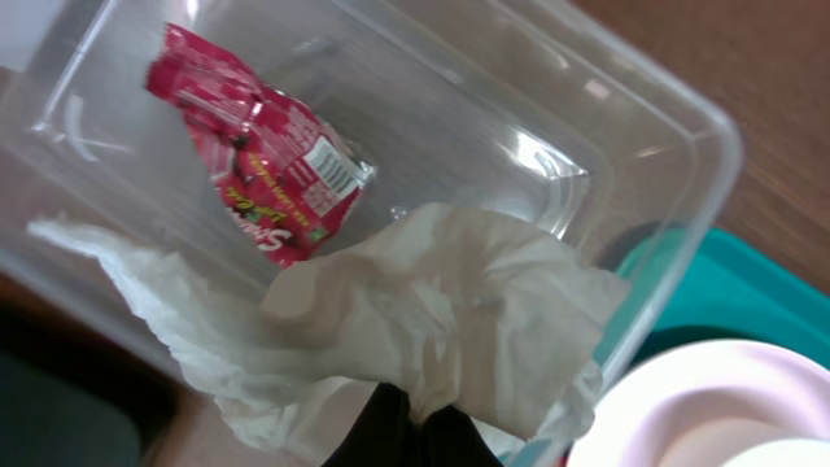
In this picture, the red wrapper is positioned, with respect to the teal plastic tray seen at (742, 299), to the left.
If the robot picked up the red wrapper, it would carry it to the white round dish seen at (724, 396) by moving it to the right in the frame.
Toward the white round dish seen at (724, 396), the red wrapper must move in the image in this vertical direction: down.
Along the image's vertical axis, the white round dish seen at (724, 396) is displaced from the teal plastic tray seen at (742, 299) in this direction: down.
